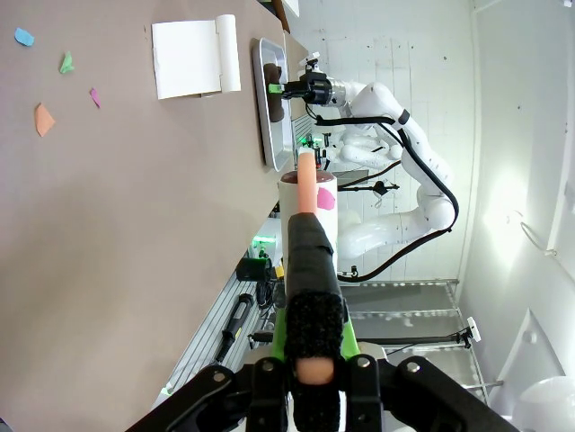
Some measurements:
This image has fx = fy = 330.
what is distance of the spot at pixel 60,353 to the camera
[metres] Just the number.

0.21

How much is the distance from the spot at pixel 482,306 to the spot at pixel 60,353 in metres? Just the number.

3.87

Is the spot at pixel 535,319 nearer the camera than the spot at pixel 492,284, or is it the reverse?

spot at pixel 535,319

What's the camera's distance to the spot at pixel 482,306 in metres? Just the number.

3.14

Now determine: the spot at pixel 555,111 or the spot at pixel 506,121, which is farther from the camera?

spot at pixel 506,121

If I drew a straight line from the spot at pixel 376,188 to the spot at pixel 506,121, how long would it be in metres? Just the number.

1.54

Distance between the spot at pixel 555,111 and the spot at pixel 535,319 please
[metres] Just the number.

1.64

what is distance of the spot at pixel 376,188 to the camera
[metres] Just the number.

2.69

